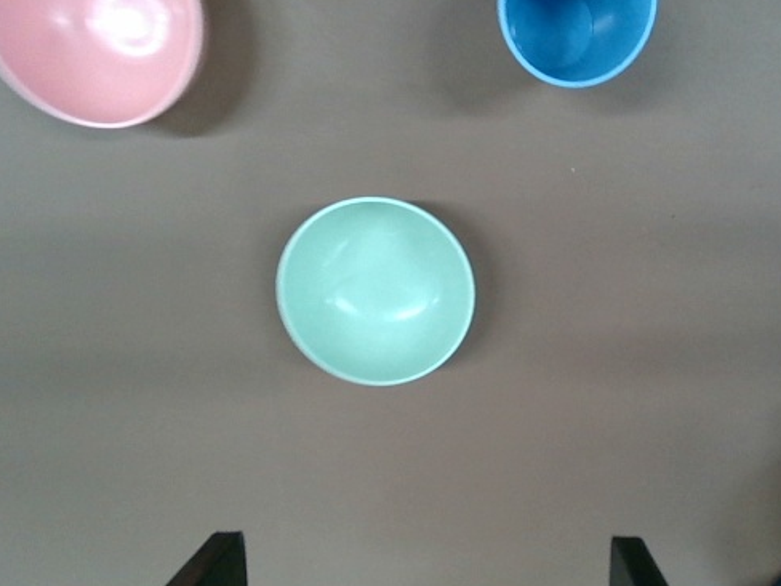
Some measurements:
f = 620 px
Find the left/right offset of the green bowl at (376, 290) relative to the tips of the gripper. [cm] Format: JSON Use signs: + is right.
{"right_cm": -6.0}
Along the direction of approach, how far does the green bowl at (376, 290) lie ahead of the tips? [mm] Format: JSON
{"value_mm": 316}
